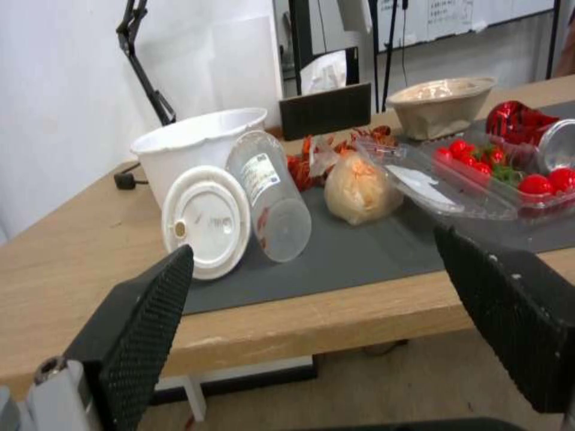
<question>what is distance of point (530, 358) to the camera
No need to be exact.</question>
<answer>7 centimeters</answer>
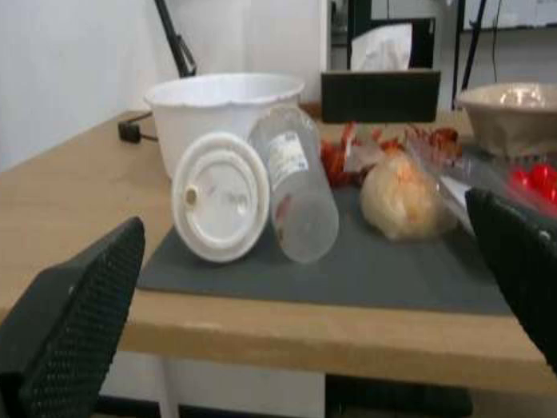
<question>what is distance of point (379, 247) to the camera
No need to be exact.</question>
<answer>36 centimeters</answer>
